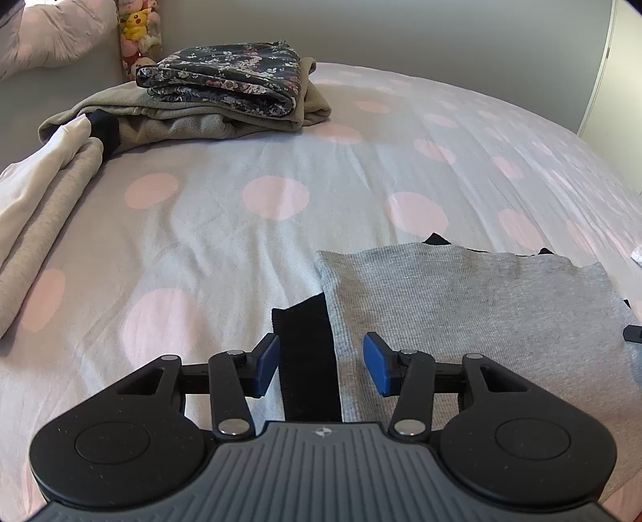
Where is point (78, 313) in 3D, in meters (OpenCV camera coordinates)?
(-0.208, 0.038, 0.189)

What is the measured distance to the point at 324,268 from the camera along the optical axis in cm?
23.0

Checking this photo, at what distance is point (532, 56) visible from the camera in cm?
121.2

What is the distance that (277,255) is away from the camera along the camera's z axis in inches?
9.88

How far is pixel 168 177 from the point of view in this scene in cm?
31.5

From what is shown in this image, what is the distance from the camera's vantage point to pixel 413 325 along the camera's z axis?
8.25 inches

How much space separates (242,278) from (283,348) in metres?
0.073

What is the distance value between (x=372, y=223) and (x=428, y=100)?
1.845 ft

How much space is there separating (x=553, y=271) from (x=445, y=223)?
13.8cm

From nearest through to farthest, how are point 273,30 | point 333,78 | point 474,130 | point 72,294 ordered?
point 72,294 < point 474,130 < point 333,78 < point 273,30

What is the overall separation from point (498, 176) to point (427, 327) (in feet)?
1.110

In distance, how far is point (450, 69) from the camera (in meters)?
1.403

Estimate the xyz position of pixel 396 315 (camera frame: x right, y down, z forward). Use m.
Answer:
(0.054, 0.034, 0.215)

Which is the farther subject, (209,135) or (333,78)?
(333,78)

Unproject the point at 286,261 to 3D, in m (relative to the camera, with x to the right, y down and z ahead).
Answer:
(-0.030, -0.006, 0.247)

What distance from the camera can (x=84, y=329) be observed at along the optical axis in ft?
0.596

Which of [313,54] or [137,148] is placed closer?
[137,148]

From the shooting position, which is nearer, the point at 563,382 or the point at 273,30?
the point at 563,382

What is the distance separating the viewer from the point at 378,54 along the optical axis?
1.393m

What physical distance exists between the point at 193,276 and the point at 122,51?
6.340 feet

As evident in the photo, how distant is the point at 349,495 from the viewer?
0.139 ft

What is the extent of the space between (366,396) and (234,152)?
13.00 inches

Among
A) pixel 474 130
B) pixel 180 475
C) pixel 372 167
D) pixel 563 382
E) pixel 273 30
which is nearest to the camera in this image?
pixel 180 475
